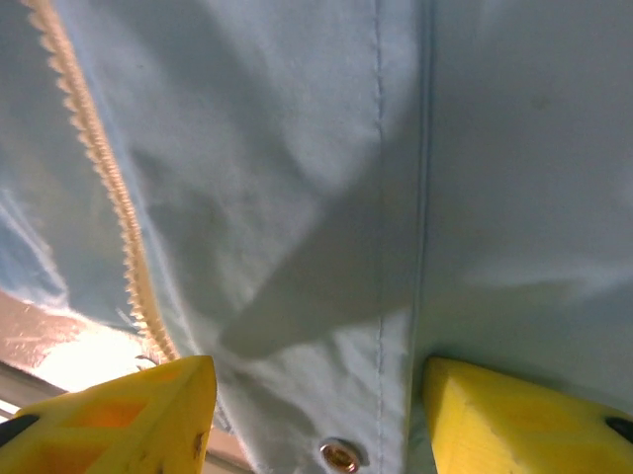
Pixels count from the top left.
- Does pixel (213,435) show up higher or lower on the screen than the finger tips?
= lower
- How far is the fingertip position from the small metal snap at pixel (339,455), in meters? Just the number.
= 0.028
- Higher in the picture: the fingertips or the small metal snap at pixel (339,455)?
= the fingertips
